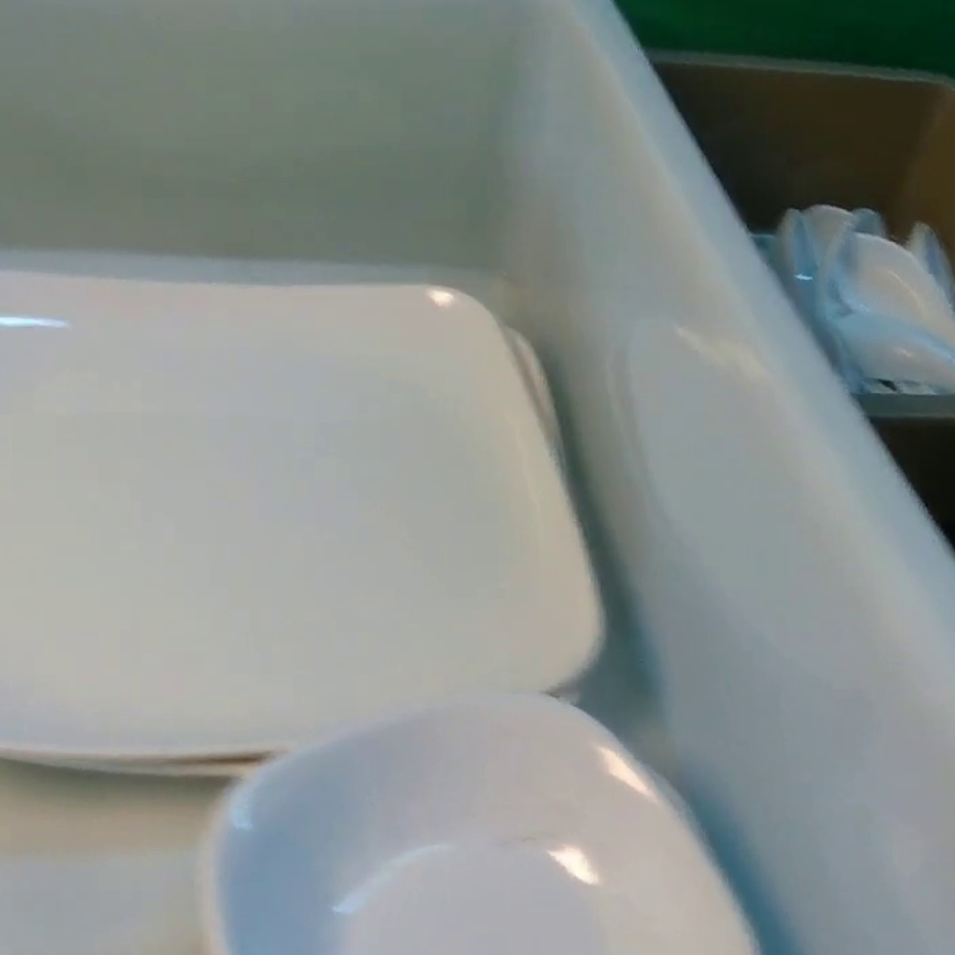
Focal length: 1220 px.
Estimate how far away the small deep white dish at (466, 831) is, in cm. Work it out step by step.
Actual size ≈ 13.2 cm
Edges: (212, 825), (688, 825)
Size in the image = 688 - 212 = 476 px
Depth = focal length * actual size / size in the image = 1220 * 13.2 / 476 = 33.8 cm
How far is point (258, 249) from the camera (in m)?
0.578
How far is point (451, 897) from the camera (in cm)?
34.9
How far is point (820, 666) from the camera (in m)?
0.329
